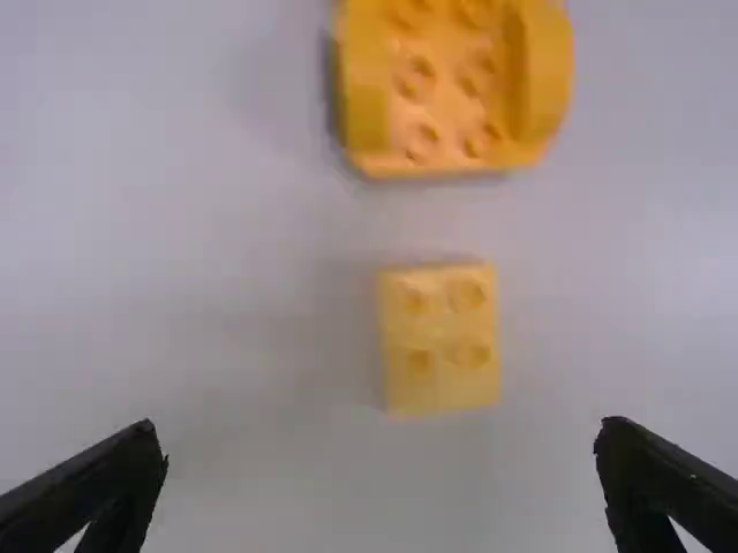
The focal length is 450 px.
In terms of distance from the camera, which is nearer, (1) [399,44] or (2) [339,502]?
(1) [399,44]

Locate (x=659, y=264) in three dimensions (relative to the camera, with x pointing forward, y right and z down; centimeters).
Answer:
(14.9, 9.4, -0.6)

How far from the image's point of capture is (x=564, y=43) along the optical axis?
10.8cm

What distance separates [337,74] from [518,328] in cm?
9.8

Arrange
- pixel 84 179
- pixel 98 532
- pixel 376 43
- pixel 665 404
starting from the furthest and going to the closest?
pixel 665 404, pixel 84 179, pixel 376 43, pixel 98 532

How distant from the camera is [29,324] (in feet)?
0.456

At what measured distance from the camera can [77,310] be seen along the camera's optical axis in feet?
0.457

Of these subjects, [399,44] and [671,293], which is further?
[671,293]

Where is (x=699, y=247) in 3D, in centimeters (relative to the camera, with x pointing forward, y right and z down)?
(15.0, 10.7, -1.1)

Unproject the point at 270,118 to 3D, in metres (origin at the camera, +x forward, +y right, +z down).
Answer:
(0.135, -0.033, -0.049)

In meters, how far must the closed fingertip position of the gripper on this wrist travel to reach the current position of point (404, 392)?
0.038

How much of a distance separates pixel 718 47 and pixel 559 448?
14.0cm

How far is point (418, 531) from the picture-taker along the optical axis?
0.157m

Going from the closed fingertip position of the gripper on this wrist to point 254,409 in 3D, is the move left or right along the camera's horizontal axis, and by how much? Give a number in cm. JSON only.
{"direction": "left", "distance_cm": 4.1}

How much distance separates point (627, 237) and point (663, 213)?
1.4 centimetres

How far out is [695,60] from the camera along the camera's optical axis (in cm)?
14.1

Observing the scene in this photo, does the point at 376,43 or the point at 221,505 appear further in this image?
the point at 221,505

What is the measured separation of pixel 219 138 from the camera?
13.5 cm

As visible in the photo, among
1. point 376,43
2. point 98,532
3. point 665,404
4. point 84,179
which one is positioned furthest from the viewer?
point 665,404

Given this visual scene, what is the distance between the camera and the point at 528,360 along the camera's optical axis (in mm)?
151

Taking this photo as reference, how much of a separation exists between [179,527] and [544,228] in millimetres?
158

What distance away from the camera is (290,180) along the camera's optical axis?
5.44 inches

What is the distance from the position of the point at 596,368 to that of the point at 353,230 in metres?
0.095

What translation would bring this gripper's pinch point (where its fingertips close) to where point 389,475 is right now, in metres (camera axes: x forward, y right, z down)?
(0.059, 0.003, 0.032)

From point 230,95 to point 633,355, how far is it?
0.156 m

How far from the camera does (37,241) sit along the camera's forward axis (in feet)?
0.445

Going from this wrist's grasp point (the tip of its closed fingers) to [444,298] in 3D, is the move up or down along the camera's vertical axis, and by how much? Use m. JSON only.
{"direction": "up", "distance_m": 0.029}
